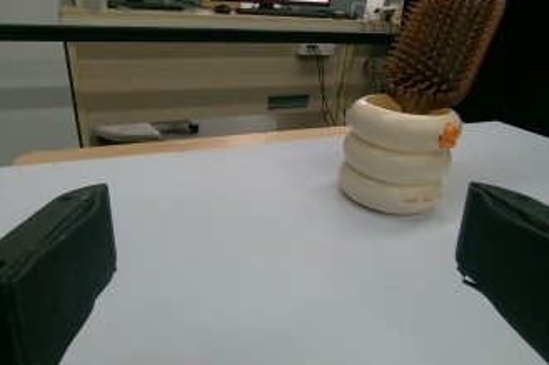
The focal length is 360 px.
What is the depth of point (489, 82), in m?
1.11
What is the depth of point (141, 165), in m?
0.42
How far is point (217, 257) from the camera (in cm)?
28.1
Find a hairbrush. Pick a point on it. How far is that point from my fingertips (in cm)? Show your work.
Where the fingertips would meet: at (276, 199), depth ≈ 11.4 cm
Hairbrush: at (454, 12), depth ≈ 33.7 cm
Forward = object depth - fingertip depth = 33.7 - 11.4 = 22.3 cm
Right of the fingertips ≈ 18.6 cm
Down from the fingertips ≈ -16.0 cm
Total distance = √(forward² + right² + down²) = √(22.3² + 18.6² + (-16.0)²) = 33.2 cm
